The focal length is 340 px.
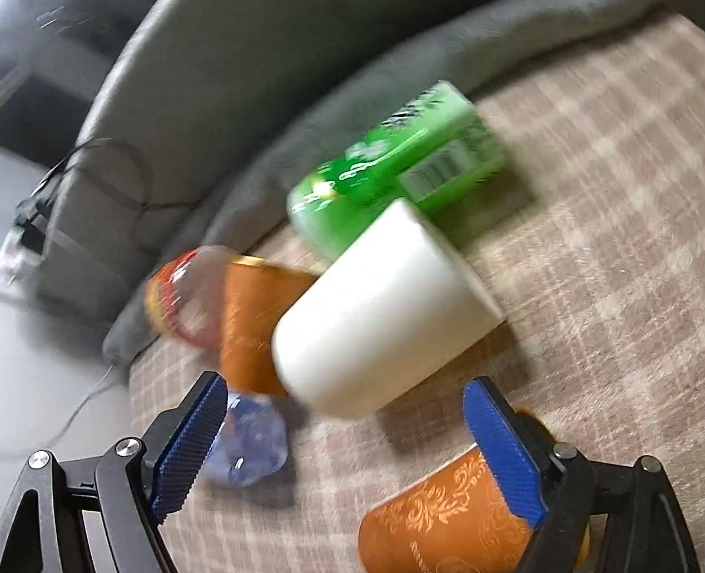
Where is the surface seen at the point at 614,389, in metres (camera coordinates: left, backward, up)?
(-0.102, -0.099, -0.039)

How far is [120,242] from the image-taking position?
1.051 ft

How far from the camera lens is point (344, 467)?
166 mm

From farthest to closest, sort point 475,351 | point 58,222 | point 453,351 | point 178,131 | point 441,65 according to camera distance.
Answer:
point 58,222 → point 178,131 → point 441,65 → point 475,351 → point 453,351

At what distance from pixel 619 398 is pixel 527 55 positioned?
0.197 meters

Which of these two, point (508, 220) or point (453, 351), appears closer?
point (453, 351)

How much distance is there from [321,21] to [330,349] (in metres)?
0.215

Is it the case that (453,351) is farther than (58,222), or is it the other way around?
(58,222)

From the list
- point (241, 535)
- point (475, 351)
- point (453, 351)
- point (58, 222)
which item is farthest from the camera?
point (58, 222)

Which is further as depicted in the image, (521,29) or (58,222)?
(58,222)

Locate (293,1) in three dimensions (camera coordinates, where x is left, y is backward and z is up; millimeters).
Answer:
(37, -166, 190)

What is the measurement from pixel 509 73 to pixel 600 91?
61 mm

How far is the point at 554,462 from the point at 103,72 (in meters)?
1.177

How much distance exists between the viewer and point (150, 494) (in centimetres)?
5.7

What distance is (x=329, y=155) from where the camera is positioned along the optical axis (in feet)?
0.728

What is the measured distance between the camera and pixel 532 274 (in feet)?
0.445

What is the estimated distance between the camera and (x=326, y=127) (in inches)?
8.33

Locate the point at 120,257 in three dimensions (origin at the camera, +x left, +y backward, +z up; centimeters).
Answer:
(27.7, -34.2, 3.5)

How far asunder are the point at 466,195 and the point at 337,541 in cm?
20.0

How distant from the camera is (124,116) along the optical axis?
0.202 m

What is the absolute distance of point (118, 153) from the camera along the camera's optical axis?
228 millimetres

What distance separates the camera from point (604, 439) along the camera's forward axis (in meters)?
0.095

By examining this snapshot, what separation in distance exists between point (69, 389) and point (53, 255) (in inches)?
9.66
